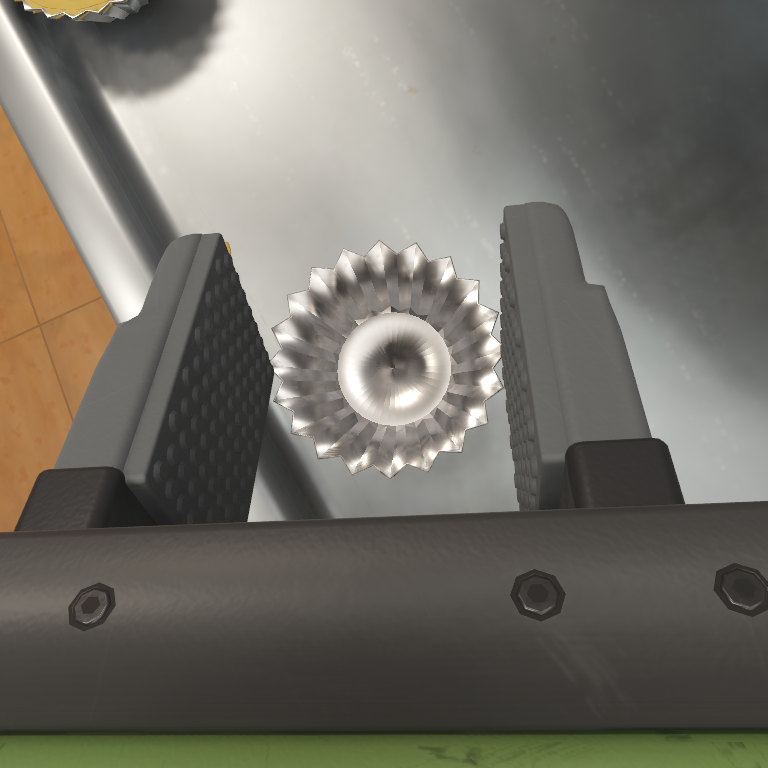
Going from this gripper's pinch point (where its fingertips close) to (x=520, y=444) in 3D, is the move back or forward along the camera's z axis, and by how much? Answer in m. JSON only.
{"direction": "back", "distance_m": 0.029}

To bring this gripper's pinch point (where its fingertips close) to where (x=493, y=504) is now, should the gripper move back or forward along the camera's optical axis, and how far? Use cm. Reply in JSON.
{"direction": "forward", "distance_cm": 7.3}

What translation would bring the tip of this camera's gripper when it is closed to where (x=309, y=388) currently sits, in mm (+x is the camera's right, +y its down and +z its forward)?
(-15, 17, 21)

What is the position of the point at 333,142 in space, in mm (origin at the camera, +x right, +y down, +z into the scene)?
(-16, -79, 220)

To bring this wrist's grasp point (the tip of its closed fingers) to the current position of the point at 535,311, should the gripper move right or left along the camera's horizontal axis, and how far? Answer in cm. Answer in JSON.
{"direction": "right", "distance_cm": 2.3}

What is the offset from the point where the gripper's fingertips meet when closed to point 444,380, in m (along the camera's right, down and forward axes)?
(0.016, 0.016, 0.026)

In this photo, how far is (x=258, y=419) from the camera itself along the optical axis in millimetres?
133

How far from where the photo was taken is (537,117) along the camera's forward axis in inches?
8.37

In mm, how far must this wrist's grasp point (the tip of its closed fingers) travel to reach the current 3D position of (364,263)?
19

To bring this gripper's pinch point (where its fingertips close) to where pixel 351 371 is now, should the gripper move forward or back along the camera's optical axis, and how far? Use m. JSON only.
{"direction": "forward", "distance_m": 0.029}

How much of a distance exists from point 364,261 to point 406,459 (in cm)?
4.4

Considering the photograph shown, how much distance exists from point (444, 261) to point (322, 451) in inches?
1.88

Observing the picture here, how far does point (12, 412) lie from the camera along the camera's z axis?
1089mm

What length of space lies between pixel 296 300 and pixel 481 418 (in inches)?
1.86

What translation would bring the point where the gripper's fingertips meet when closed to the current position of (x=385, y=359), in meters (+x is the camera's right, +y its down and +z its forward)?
(0.002, 0.011, 0.029)

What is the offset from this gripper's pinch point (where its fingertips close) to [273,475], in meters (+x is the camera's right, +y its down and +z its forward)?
(-0.031, 0.043, 0.067)

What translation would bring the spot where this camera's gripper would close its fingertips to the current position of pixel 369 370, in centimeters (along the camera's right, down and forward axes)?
(-0.2, 1.3, 2.9)

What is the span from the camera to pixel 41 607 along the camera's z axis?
0.067 meters

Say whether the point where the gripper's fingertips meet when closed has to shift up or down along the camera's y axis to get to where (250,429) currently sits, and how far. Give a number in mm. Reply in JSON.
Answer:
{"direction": "down", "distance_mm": 25}

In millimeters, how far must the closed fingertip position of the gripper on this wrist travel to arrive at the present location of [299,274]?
92
